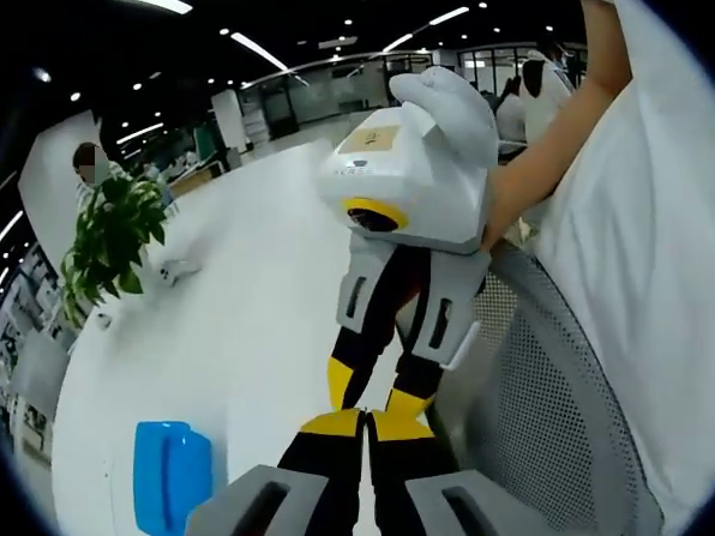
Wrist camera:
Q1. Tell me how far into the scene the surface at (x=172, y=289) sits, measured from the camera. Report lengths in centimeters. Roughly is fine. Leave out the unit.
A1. 51

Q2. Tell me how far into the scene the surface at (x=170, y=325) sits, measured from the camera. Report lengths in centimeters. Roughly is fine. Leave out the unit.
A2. 41

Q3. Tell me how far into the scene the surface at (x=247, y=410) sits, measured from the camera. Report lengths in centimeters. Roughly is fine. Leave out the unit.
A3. 26

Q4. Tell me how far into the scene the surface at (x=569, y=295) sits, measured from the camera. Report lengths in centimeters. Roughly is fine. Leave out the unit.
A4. 13

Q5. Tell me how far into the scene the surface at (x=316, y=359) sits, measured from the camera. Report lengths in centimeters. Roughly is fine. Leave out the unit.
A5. 31

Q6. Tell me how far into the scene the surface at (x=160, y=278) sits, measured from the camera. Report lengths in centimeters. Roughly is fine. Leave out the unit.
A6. 52

